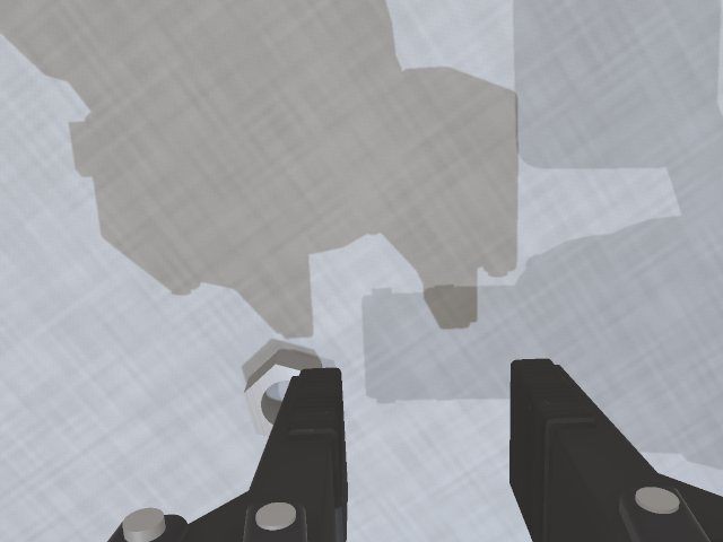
Question: How much extra depth does the spot at x=698, y=473 have over the spot at x=209, y=115? Write numbers in words.
Answer: Three centimetres.

Question: what depth is the nut at x=267, y=376 at
Write numbers in words.
Answer: Sixteen centimetres.

Question: Please tell me the depth of the spot at x=24, y=110 as seen from the camera. Write numbers in words.
Answer: Sixteen centimetres.

